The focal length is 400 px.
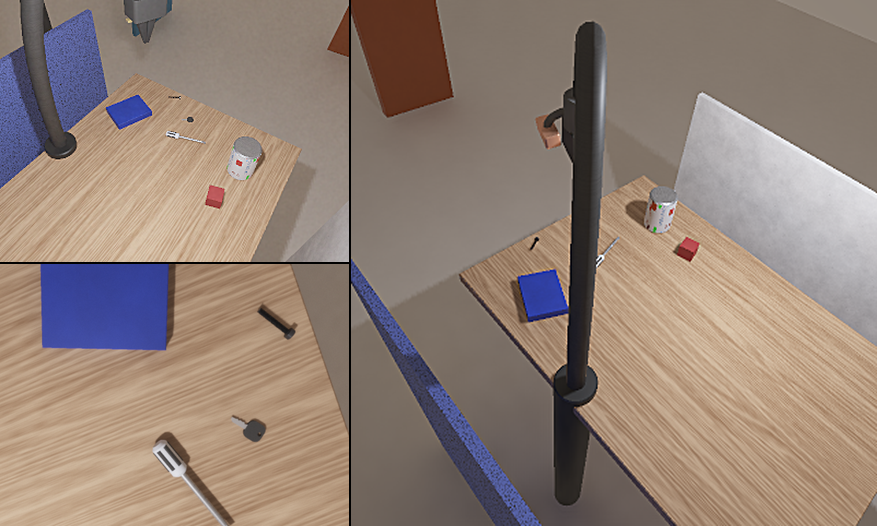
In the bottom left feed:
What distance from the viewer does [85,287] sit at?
365 millimetres

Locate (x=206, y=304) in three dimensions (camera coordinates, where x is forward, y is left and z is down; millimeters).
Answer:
(397, -31, -90)

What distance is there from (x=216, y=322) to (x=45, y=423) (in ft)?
0.67

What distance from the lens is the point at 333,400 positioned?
0.42 meters

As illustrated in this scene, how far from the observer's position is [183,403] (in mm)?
411

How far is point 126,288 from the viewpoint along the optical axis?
1.206ft

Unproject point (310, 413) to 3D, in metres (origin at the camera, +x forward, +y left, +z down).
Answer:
(0.421, -0.140, 0.019)

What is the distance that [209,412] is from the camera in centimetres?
41.4

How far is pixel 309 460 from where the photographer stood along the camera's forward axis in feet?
1.41

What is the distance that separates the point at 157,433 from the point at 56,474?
0.12m

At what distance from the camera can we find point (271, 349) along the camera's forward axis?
0.41 meters

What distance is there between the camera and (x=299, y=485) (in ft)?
1.42

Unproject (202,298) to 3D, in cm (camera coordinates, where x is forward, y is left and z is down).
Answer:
(39.6, -2.7, -9.5)

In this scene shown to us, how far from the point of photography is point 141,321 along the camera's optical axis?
373 mm

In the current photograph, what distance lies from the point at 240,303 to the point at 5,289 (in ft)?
0.77
